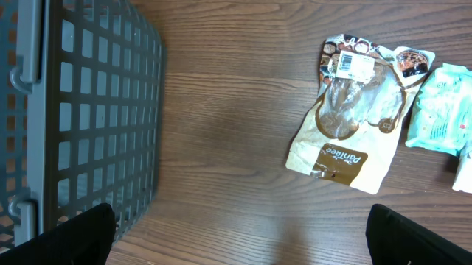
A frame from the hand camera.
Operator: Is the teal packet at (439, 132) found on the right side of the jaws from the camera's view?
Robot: yep
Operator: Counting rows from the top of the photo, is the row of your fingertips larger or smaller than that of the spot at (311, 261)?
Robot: smaller
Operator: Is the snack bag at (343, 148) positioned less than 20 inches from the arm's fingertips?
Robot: yep
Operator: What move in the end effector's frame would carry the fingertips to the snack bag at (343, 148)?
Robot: right by 6.5 inches, down by 4.4 inches, forward by 9.9 inches
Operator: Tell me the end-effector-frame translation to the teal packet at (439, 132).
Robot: right by 11.4 inches, down by 2.9 inches, forward by 9.2 inches
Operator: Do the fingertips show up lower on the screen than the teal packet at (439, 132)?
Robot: yep
